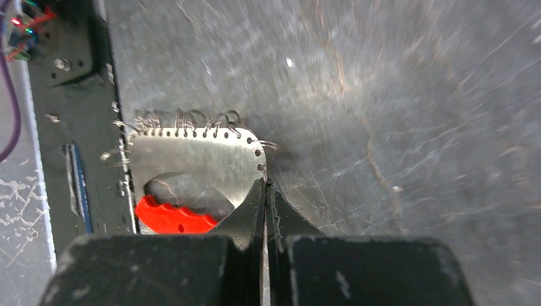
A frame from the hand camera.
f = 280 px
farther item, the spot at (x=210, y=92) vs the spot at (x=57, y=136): the spot at (x=57, y=136)
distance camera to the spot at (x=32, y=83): 286 millimetres
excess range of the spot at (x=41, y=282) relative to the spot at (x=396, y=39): 134 millimetres
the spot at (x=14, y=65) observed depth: 298 millimetres
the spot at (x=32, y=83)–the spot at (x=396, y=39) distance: 346 millimetres
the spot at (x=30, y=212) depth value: 298 millimetres
